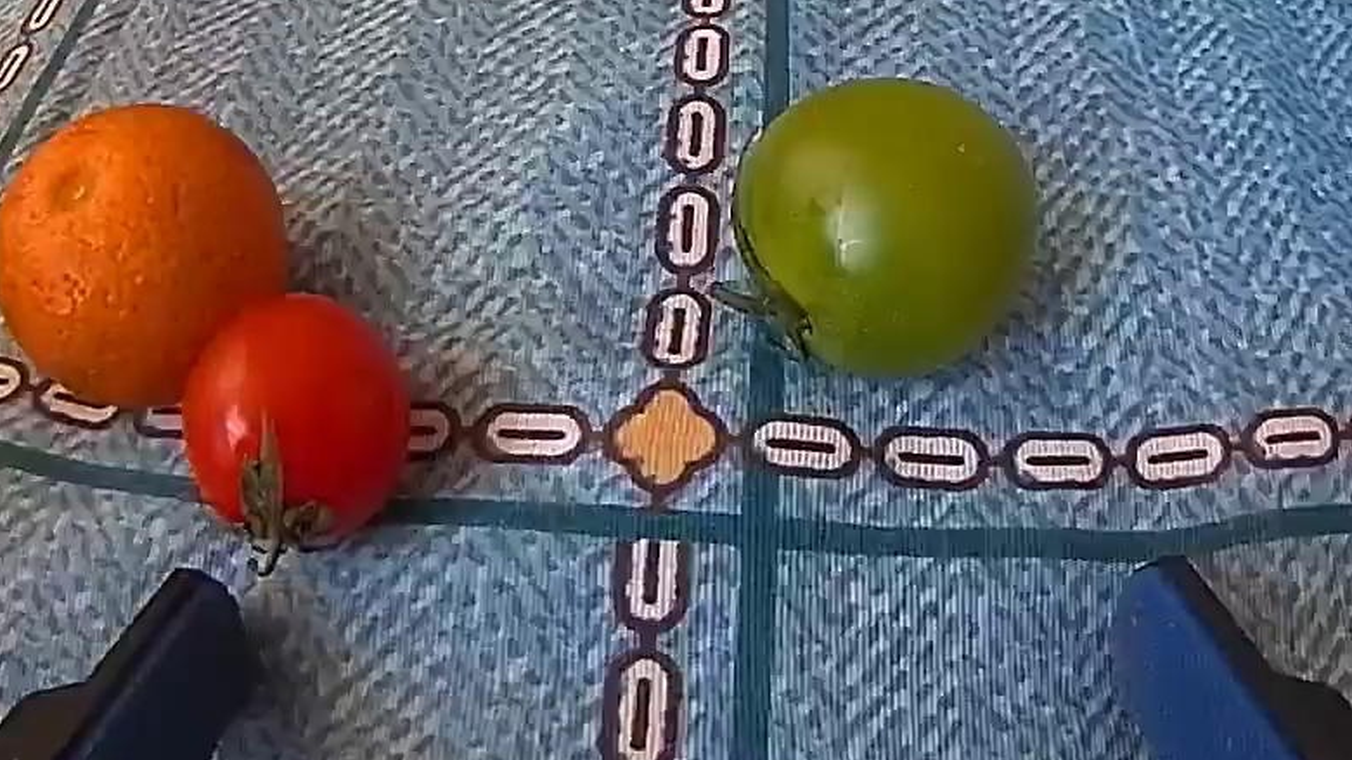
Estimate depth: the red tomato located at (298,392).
About 0.105 m.
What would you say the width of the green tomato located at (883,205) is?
About 0.034 m.
